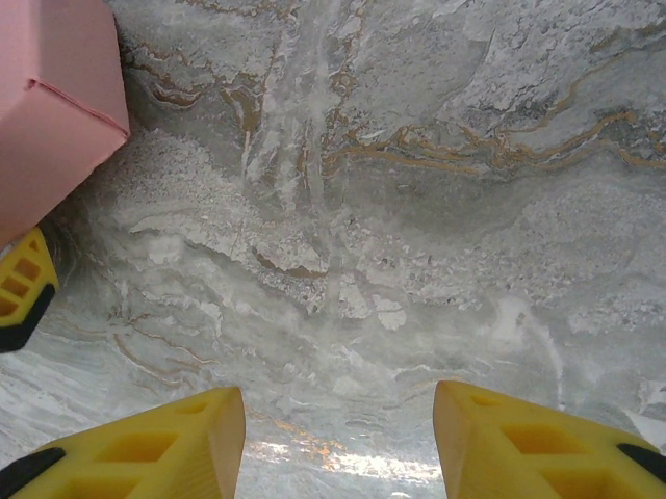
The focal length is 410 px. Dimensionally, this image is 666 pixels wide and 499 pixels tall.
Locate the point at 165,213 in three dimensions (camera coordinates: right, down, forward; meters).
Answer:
(-0.090, -0.019, 0.216)

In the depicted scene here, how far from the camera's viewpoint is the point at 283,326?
189 millimetres

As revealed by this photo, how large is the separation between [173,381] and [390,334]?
0.399ft

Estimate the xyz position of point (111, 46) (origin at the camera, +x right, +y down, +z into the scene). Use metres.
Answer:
(-0.115, -0.106, 0.208)

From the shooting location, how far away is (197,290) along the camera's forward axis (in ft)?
0.682

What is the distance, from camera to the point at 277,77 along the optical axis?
0.192 meters

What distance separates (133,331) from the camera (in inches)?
8.83

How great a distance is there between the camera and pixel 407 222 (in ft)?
0.552

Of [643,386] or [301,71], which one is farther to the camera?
[301,71]

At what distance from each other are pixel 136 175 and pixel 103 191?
0.089 ft

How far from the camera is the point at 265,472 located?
0.192 meters

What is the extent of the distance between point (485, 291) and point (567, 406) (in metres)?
0.050

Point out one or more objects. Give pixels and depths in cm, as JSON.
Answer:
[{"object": "paper box", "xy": [52, 114], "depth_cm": 16.4}]

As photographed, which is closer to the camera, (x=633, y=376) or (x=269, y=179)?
(x=633, y=376)

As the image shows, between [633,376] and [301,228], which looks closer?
[633,376]

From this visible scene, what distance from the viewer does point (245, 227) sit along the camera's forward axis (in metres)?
0.197

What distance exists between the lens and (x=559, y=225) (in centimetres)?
14.8

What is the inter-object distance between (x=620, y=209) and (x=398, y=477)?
135 mm
